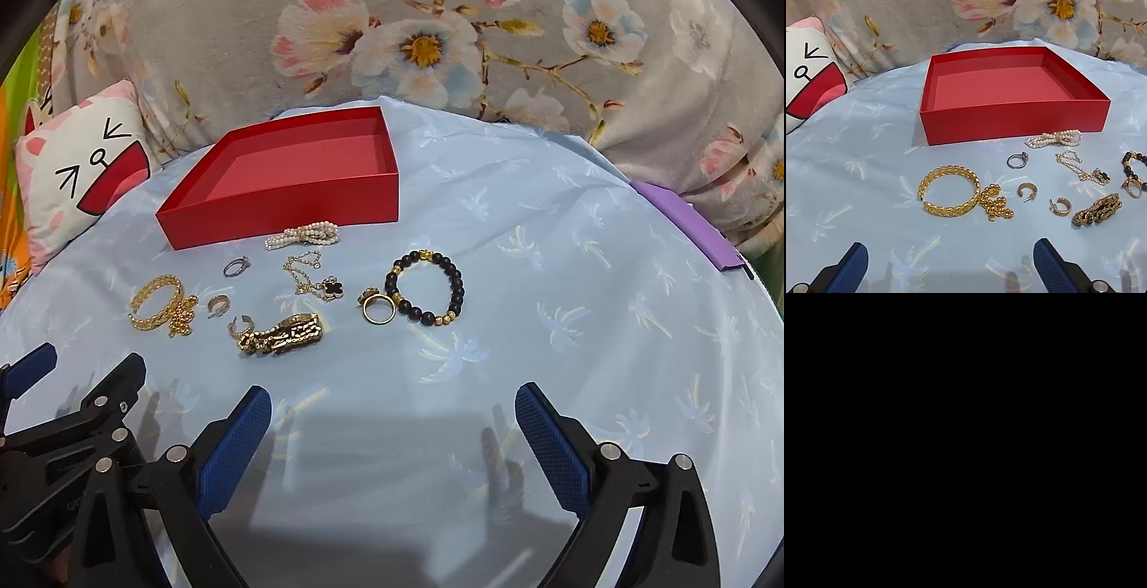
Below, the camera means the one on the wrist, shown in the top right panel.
Can you tell how far pixel column 1020, row 40 is from the camera? 50.6 cm
Estimate the real-world distance between the black clover at pixel column 1102, row 177 and pixel column 788, row 257. 32.3 cm
Which is the more distant of pixel column 838, row 283 and pixel column 869, row 278? pixel column 869, row 278
distance camera the empty red box at pixel column 1015, row 116 24.9 cm
